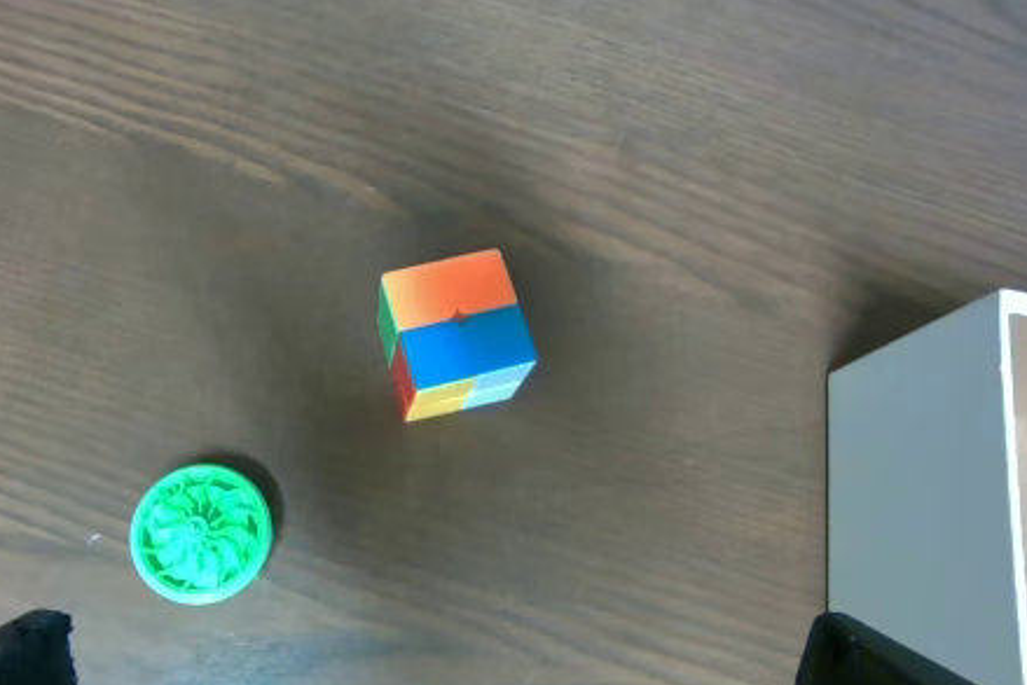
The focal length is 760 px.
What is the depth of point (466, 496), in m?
0.322
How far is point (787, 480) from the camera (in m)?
0.341
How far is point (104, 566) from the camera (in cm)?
29.7
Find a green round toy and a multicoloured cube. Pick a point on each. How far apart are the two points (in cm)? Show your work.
Green round toy: at (200, 524), depth ≈ 28.3 cm
Multicoloured cube: at (459, 349), depth ≈ 28.7 cm
Gap across the image ≈ 11.7 cm
Depth gap = 28.7 - 28.3 = 0.4 cm
Total distance = √(gap across the image² + depth gap²) = √(11.7² + 0.4²) = 11.7 cm
